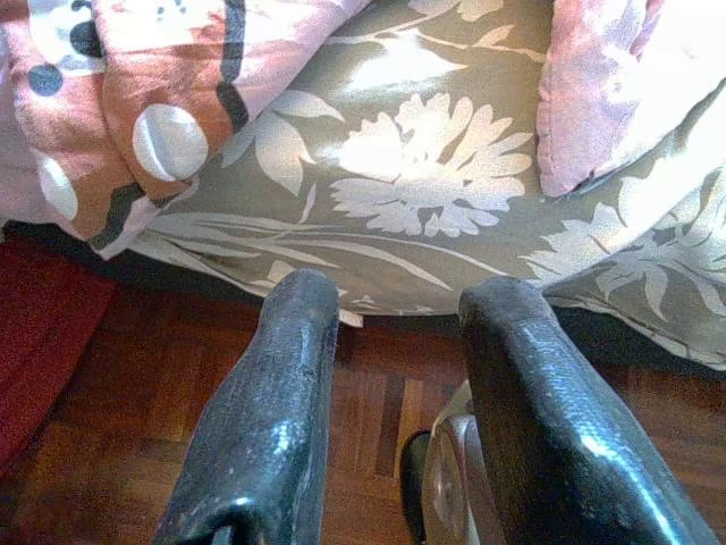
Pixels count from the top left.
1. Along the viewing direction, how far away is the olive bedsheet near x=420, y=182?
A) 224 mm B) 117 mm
A
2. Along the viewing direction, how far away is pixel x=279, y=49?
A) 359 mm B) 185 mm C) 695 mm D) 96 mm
B
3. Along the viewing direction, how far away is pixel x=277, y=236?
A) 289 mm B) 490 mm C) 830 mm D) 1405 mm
A
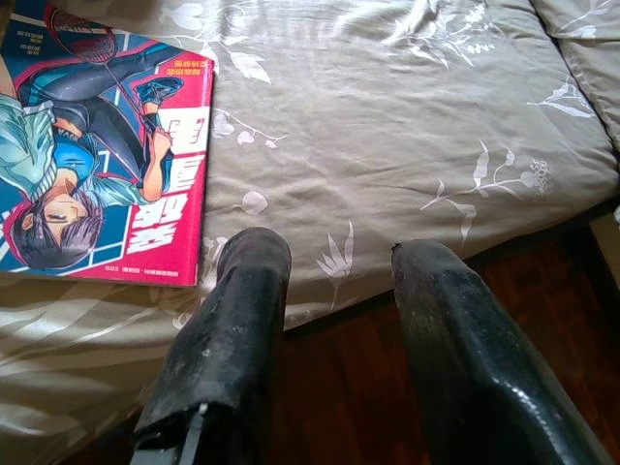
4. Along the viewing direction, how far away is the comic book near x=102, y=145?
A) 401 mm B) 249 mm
B
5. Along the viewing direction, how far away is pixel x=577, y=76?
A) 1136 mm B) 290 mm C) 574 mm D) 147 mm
C
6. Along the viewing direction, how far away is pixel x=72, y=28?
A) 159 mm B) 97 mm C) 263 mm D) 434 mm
C
